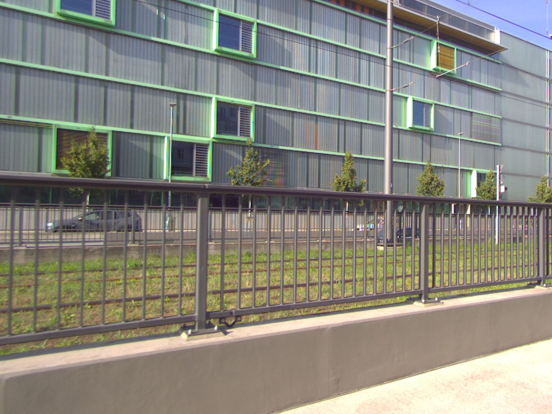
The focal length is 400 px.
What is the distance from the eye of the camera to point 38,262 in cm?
956

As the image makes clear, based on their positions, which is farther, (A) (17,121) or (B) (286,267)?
(A) (17,121)

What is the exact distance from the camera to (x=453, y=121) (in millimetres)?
48171

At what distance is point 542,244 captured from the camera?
16.1 ft

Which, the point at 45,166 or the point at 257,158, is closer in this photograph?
the point at 45,166

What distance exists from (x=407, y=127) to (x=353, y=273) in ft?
132

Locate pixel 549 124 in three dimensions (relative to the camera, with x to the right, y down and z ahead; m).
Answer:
(41.89, -12.14, 57.53)

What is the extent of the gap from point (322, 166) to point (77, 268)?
107 feet

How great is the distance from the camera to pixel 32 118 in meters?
29.4

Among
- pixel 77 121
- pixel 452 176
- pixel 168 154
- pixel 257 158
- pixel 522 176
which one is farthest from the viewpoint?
pixel 522 176

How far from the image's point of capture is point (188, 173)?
33.5m

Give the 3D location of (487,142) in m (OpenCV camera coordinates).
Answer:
(28.20, -8.29, 51.05)

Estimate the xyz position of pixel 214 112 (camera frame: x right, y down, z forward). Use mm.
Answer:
(-5095, -7594, 34160)

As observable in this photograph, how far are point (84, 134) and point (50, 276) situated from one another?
999 inches

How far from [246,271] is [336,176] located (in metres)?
26.9

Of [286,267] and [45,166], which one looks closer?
[286,267]

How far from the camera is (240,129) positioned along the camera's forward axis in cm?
3545

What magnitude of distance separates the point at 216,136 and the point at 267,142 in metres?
4.77

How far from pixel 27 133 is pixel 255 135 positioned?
16.9 metres

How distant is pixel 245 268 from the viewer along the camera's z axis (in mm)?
8730

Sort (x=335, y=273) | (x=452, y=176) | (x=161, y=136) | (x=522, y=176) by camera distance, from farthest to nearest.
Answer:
(x=522, y=176), (x=452, y=176), (x=161, y=136), (x=335, y=273)

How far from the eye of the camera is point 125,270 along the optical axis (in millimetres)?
8476

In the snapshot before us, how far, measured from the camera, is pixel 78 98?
3069 cm
